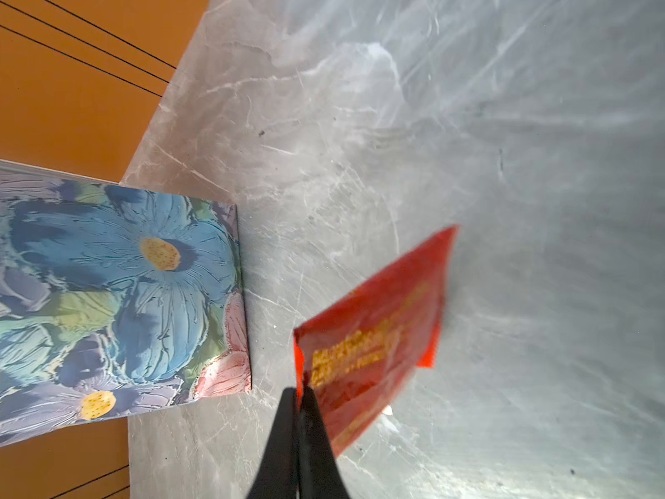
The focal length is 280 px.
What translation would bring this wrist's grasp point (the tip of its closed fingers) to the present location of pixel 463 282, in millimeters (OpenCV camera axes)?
(92, -29, 90)

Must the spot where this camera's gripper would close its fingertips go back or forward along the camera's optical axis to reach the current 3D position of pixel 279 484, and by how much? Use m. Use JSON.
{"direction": "back", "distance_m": 0.036}

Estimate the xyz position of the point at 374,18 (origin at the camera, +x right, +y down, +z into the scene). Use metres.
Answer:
(0.033, -0.179, 0.233)

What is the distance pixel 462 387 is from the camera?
0.595 feet

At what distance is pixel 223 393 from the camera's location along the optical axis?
277 millimetres

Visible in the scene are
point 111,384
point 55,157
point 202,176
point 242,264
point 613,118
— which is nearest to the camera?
point 613,118

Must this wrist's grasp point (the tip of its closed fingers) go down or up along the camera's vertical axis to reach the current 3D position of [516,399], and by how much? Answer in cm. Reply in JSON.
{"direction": "down", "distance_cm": 2.7}

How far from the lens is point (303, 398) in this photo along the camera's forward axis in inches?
3.36

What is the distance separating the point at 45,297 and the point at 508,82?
29.6 centimetres

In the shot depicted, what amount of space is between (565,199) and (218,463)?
41.3cm

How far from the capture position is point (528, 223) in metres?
0.167

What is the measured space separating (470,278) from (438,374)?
6.0cm

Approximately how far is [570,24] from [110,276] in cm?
30.8

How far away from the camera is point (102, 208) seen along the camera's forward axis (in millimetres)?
204

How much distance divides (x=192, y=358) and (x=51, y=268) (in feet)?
0.415

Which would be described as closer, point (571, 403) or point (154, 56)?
point (571, 403)

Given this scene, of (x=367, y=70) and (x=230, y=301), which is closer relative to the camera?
(x=367, y=70)

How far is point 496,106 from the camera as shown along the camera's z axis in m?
0.179

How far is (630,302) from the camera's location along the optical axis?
5.71 inches

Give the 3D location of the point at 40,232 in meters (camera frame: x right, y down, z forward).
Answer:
(-0.184, -0.010, 0.154)

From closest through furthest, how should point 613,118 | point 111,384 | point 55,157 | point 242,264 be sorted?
point 613,118
point 111,384
point 242,264
point 55,157

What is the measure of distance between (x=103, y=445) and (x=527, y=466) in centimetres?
73.5

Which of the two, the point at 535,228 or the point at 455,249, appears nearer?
the point at 535,228

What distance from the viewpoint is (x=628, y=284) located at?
0.145 meters

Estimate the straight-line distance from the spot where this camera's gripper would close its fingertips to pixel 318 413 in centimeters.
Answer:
1.7

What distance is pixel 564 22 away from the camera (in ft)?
0.532

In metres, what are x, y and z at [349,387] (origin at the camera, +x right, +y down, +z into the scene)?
(0.006, 0.049, 0.111)
